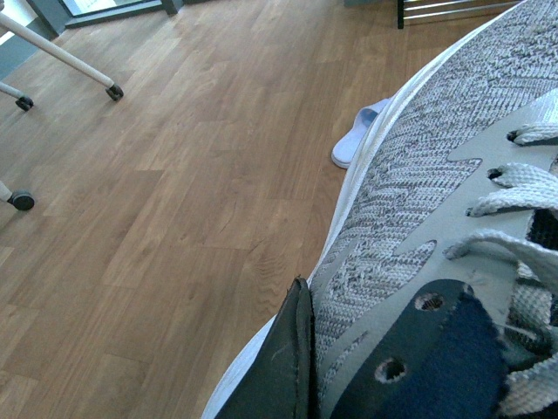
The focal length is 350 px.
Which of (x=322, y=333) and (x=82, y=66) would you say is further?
(x=82, y=66)

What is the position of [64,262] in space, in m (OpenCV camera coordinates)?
(-0.508, 0.113, 0.820)

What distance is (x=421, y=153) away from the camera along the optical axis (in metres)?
0.11

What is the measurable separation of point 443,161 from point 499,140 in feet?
0.05

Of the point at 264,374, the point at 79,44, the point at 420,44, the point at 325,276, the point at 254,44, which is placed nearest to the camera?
the point at 264,374

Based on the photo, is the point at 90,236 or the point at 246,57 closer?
the point at 90,236

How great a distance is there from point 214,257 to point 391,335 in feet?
2.14

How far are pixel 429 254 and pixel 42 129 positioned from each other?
1598 mm

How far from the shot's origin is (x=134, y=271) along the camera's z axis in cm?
73.7

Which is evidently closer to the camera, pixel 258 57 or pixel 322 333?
pixel 322 333

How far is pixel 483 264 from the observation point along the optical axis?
0.232 ft

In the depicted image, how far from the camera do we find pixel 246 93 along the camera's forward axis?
1.08 m

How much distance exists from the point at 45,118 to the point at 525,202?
5.514 ft

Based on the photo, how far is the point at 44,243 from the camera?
2.899 feet

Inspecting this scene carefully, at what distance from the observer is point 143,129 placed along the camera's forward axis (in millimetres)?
1115

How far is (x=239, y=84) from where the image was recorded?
3.708 ft

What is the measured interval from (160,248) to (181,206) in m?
0.12

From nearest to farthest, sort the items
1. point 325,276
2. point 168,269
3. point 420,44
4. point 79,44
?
point 325,276
point 168,269
point 420,44
point 79,44

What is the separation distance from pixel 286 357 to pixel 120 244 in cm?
81.9

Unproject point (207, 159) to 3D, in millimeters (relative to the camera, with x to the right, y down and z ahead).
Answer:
(-186, -145, 915)

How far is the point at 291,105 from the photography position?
3.180ft

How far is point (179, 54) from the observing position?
1.43 m

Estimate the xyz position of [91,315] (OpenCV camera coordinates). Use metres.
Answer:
(-0.376, 0.203, 0.696)
